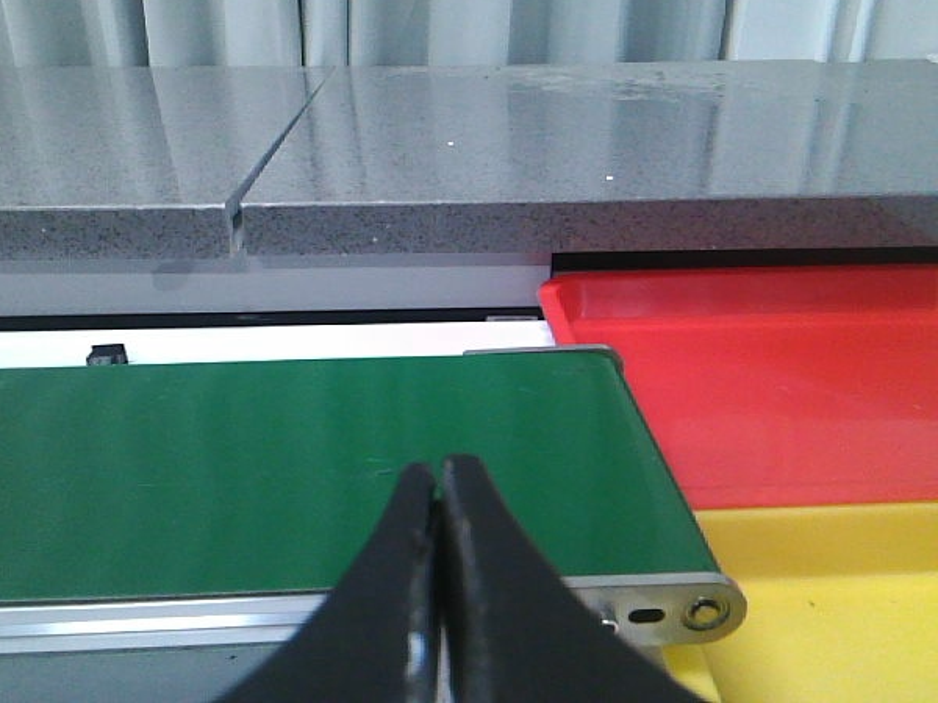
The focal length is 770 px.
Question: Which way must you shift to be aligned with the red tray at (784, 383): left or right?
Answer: right

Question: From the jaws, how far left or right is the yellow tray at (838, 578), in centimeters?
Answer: 17.1 centimeters right

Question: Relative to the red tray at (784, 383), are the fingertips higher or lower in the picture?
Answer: lower

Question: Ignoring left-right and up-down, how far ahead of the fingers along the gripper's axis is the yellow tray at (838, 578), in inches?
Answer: 7.0 inches

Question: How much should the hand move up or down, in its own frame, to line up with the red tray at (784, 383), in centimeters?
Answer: 14.2 centimeters down

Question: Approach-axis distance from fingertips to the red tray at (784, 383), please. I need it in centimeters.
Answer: 34.2 centimeters

